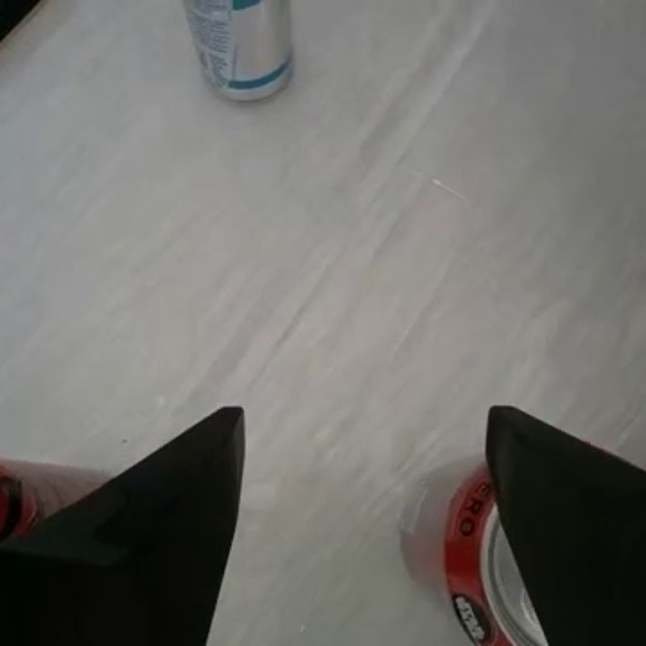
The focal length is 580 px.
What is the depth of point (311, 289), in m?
0.292
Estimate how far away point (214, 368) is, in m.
0.282
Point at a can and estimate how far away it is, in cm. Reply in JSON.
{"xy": [250, 56], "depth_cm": 28.8}
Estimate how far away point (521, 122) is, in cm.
31.6
